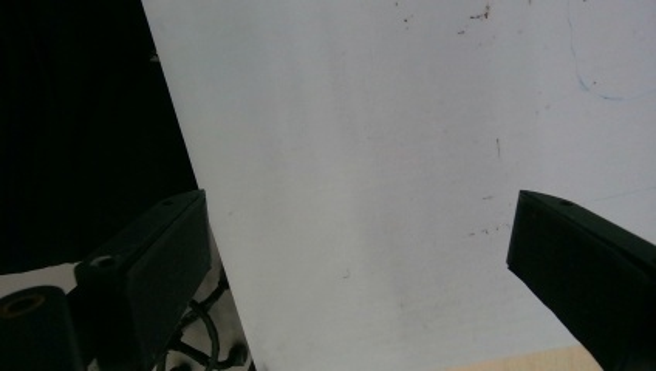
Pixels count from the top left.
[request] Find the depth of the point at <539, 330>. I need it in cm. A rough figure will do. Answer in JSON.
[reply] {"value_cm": 28}
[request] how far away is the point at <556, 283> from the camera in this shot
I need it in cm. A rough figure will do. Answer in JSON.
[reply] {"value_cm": 8}
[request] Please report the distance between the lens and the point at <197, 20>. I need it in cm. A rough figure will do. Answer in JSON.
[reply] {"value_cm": 25}
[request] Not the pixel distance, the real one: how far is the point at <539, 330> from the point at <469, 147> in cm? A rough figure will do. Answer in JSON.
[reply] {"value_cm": 17}
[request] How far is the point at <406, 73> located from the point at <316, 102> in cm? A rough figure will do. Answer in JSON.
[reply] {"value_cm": 7}
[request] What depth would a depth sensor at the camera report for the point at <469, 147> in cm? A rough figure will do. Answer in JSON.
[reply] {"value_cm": 26}
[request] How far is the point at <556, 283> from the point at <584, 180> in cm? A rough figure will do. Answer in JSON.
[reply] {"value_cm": 22}
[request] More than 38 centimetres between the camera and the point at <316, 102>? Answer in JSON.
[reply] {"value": false}
